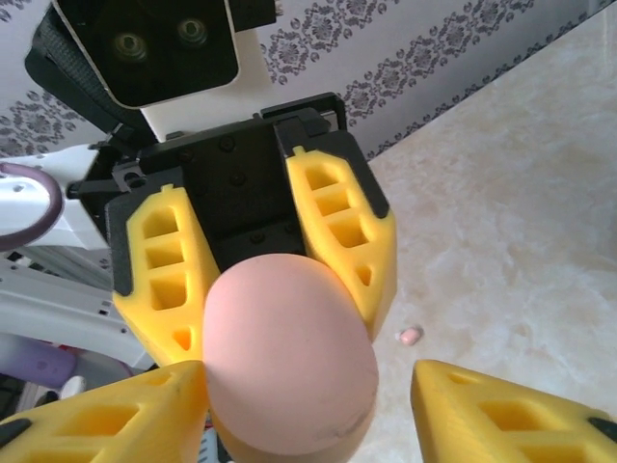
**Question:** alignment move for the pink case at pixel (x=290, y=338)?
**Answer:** 0.5 centimeters left; 1.3 centimeters up

